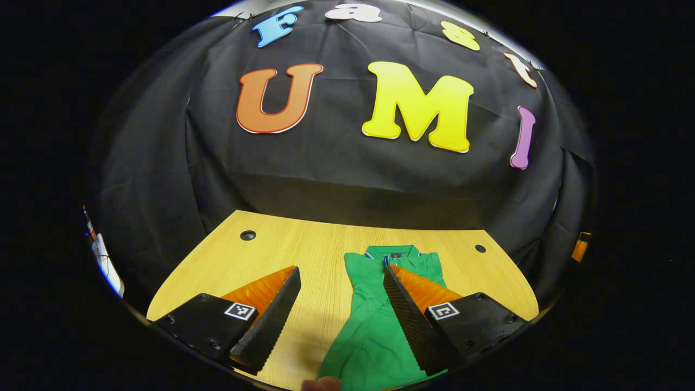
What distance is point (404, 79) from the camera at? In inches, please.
Its depth is about 14.4 in.
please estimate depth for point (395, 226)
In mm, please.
584 mm or so.
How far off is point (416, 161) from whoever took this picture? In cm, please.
That's 46.6 cm.
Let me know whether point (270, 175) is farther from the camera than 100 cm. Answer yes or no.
no
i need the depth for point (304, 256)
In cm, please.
Approximately 43.4 cm.
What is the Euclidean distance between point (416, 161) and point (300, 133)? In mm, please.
It comes to 350 mm.
